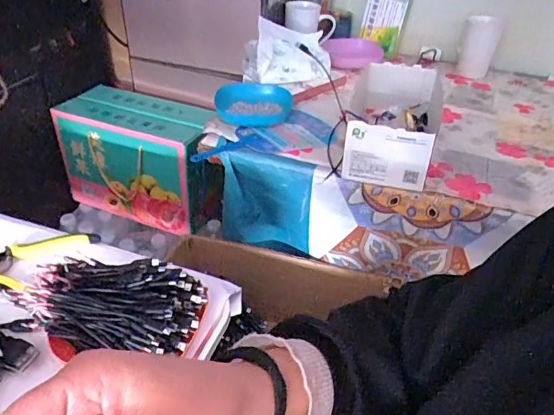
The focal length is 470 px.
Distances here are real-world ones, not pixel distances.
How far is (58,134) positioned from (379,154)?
70.8 centimetres

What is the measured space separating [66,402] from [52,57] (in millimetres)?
932

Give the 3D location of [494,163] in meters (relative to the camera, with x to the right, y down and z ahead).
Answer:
(0.349, -0.070, 0.760)

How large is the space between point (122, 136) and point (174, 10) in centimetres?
27.5

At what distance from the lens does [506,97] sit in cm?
97.6

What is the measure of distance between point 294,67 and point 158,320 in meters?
0.605

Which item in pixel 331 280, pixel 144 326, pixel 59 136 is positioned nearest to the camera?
pixel 144 326

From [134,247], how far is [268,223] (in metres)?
0.347

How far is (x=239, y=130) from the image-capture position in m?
0.795

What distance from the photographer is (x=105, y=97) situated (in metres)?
1.017

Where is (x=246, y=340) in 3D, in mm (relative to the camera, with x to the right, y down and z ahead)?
(-19, 85, 301)

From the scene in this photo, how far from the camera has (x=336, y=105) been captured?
0.903m

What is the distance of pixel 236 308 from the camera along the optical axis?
1.949 feet

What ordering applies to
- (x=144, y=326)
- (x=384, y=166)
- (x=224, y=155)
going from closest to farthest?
(x=144, y=326)
(x=384, y=166)
(x=224, y=155)

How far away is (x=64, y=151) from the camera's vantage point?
1040mm

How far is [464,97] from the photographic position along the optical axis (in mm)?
958

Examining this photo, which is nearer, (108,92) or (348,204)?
(348,204)

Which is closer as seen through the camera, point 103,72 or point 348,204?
point 348,204

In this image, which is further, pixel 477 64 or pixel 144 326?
pixel 477 64

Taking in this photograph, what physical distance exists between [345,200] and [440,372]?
44.7 cm

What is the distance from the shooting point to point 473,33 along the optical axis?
1.061 m

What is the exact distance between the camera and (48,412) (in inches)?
7.58

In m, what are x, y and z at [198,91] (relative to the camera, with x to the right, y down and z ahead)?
(-0.173, -0.255, 1.039)
